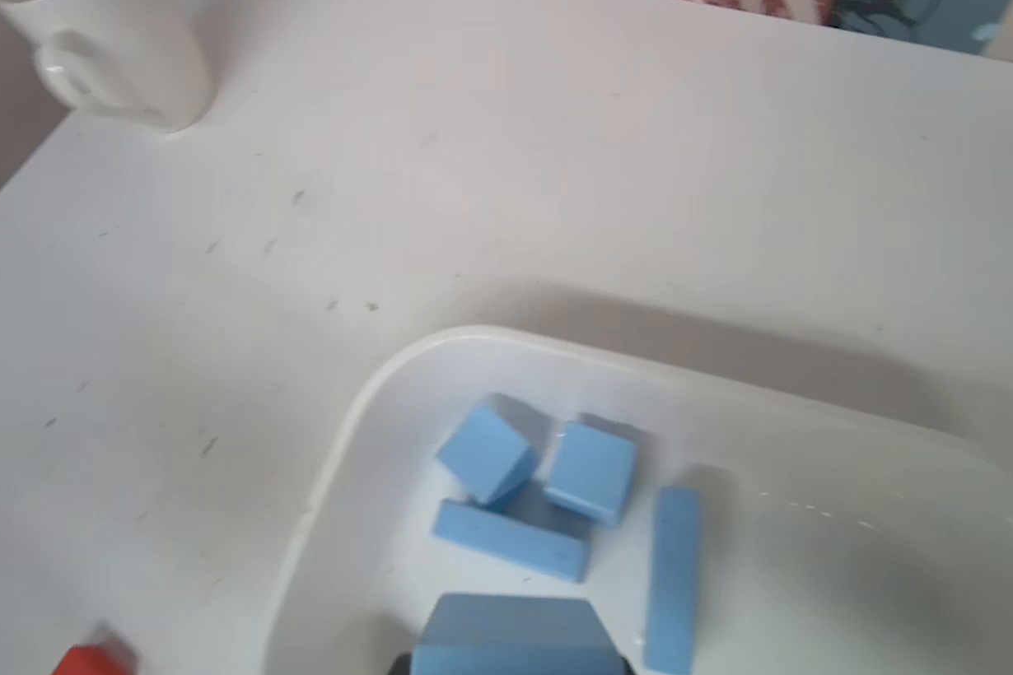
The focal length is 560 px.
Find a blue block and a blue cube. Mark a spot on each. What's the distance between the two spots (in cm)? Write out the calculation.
Blue block: at (594, 463), depth ≈ 22.2 cm
Blue cube: at (490, 457), depth ≈ 22.9 cm
Difference in the image plane ≈ 4.2 cm
Depth difference = 22.9 − 22.2 = 0.7 cm
Total distance = √(difference in the image plane² + depth difference²) = √(4.2² + 0.7²) = 4.3 cm
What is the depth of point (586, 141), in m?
0.324
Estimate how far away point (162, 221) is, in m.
0.362
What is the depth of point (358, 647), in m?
0.232
